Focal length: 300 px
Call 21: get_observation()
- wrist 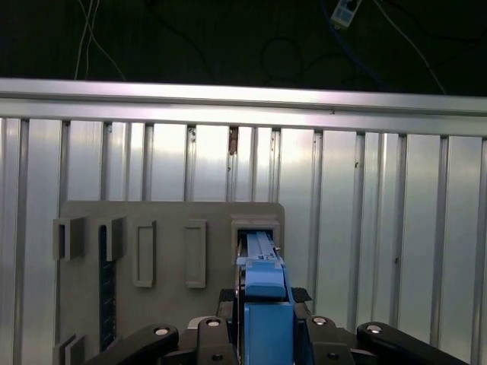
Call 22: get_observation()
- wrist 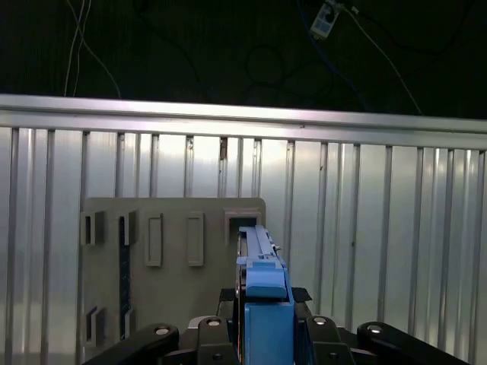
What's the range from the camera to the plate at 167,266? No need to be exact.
Roughly 34 cm
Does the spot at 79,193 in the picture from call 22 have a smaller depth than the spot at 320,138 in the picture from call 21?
No
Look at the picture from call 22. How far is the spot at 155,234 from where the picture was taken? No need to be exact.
Roughly 34 cm
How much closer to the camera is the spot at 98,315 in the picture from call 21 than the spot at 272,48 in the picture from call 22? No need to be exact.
93 cm
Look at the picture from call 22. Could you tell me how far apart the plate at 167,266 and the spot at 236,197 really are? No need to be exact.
Roughly 11 cm
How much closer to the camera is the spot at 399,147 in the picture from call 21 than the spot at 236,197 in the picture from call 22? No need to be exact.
7 cm
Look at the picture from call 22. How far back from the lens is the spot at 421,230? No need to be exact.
Roughly 37 cm
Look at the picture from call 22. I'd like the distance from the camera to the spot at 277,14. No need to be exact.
Roughly 118 cm
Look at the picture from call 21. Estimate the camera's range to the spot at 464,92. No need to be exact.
Roughly 111 cm
